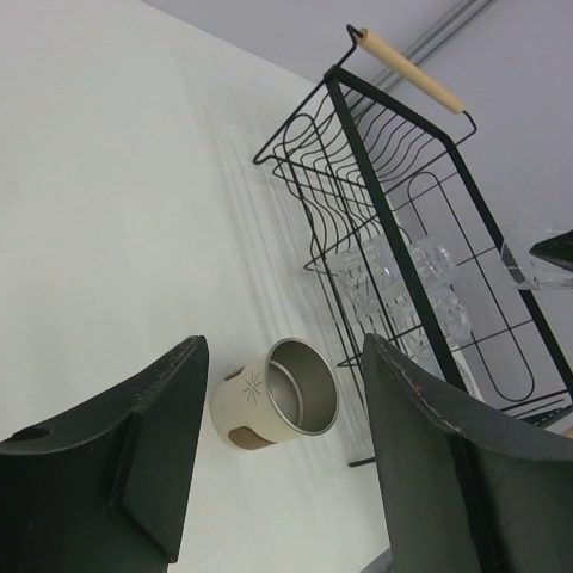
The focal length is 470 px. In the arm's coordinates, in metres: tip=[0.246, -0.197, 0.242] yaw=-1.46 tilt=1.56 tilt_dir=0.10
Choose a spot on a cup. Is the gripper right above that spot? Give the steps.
Cup: pixel (257, 402)
Where the gripper would land: (44, 495)
Offset right in the image ≈ 0.111 m
Offset up in the image ≈ 0.072 m
Image right, in the arm's axes = (cos(yaw), sin(yaw)) = (cos(-1.46), sin(-1.46)) = (0.111, -0.994)
Image up, in the arm's axes = (-sin(yaw), cos(yaw)) = (0.994, 0.111)
Move = offset right × image right + offset up × image up = 0.111 × (0.111, -0.994) + 0.072 × (0.994, 0.111) = (0.084, -0.102) m
Target = tip + move = (0.246, -0.197) + (0.084, -0.102) = (0.330, -0.299) m
Distance to move = √(0.084² + (-0.102)²) = 0.132 m
Lined up (within 0.02 m)? 0.132 ≥ 0.02, so no
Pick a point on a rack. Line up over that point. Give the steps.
Rack: pixel (371, 170)
Where the gripper would land: (44, 495)
Offset right in the image ≈ 0.165 m
Offset up in the image ≈ 0.299 m
Image right, in the arm's axes = (cos(yaw), sin(yaw)) = (cos(-1.46), sin(-1.46)) = (0.111, -0.994)
Image up, in the arm's axes = (-sin(yaw), cos(yaw)) = (0.994, 0.111)
Move = offset right × image right + offset up × image up = 0.165 × (0.111, -0.994) + 0.299 × (0.994, 0.111) = (0.316, -0.131) m
Target = tip + move = (0.246, -0.197) + (0.316, -0.131) = (0.562, -0.328) m
Distance to move = √(0.316² + (-0.131)²) = 0.342 m
Lined up already (within 0.02 m)? 0.342 ≥ 0.02, so no
